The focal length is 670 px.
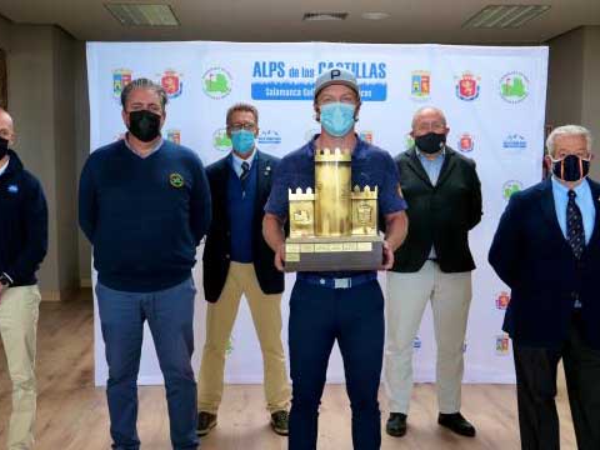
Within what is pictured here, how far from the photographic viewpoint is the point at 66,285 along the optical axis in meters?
7.48

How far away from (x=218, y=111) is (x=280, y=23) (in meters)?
3.37

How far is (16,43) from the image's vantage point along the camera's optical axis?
23.2 feet

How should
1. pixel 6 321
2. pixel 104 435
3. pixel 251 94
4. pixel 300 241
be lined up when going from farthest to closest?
1. pixel 251 94
2. pixel 104 435
3. pixel 6 321
4. pixel 300 241

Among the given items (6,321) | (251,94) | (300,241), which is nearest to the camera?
(300,241)

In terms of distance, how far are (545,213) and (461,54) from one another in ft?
6.46

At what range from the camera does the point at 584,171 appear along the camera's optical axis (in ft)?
8.02

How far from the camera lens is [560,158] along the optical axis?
8.10 ft

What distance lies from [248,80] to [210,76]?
23 cm

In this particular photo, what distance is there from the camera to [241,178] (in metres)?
3.41

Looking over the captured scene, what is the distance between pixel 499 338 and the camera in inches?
169

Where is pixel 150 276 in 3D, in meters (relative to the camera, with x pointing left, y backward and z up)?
(0.60, -2.71, -0.21)

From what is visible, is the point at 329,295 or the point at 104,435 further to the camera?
the point at 104,435

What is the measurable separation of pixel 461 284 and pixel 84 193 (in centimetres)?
192

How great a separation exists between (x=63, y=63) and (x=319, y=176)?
617 centimetres

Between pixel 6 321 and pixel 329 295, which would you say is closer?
pixel 329 295

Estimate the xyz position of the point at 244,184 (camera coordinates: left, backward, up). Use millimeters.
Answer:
(282, -3408, 206)

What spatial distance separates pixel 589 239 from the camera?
95.7 inches

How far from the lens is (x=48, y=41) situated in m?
7.08

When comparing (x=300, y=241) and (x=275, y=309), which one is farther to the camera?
(x=275, y=309)

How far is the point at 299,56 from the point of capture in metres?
4.05

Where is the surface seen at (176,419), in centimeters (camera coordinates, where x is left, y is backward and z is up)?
(52, -284, -82)

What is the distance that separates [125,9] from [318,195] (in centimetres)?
490
